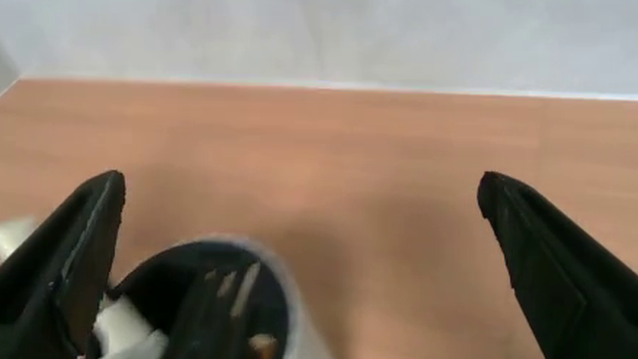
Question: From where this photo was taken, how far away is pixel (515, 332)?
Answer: about 477 millimetres

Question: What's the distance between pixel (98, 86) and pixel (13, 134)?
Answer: about 205 millimetres

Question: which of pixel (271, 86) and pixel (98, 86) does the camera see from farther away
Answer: pixel (98, 86)

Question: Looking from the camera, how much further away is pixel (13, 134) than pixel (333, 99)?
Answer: about 170 millimetres

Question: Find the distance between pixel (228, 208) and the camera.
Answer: about 683 millimetres

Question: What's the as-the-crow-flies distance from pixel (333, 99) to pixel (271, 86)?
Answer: about 128 millimetres

